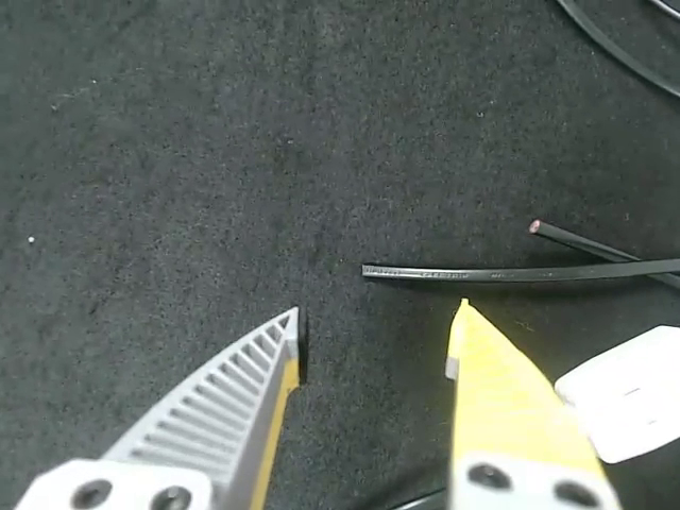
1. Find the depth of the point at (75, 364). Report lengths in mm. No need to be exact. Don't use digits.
one hundred seventy-seven millimetres
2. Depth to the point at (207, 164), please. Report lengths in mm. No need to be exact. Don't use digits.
one hundred eighty-one millimetres
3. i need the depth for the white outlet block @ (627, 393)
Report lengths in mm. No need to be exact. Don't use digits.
one hundred seventy millimetres
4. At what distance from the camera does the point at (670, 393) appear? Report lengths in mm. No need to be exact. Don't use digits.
one hundred sixty-seven millimetres
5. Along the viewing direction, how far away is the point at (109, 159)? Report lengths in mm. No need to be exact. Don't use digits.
one hundred eighty-two millimetres
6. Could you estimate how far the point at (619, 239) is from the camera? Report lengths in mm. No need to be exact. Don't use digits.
one hundred eighty-one millimetres
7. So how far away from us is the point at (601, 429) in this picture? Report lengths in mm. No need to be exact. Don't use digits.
one hundred seventy millimetres
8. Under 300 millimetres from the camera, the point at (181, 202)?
yes
